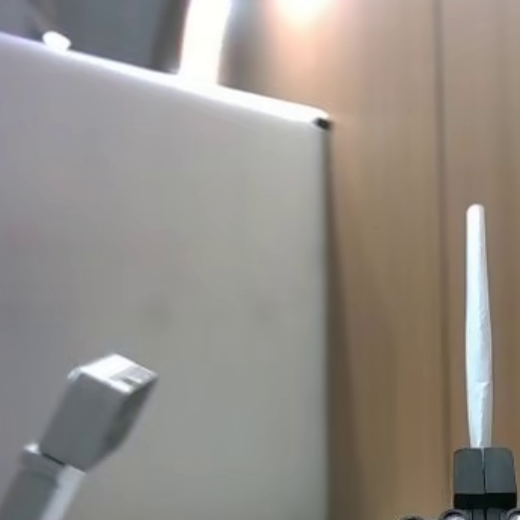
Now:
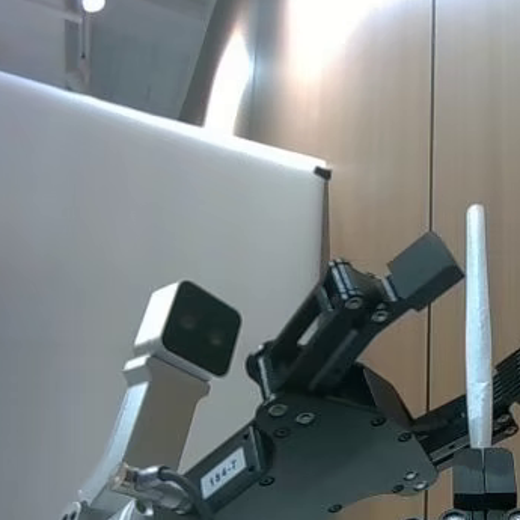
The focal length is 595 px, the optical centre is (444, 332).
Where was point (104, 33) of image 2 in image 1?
out of view
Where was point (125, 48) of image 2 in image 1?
out of view
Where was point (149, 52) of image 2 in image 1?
out of view
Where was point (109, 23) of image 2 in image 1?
out of view
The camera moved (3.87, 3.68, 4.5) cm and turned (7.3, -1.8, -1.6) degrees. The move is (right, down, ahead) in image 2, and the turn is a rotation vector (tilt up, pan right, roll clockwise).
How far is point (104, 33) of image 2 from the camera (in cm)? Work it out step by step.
In image 1: out of view, so can't triangulate
Depth ≈ 344.3 cm
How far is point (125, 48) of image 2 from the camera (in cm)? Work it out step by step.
In image 1: out of view, so can't triangulate
Depth ≈ 350.3 cm
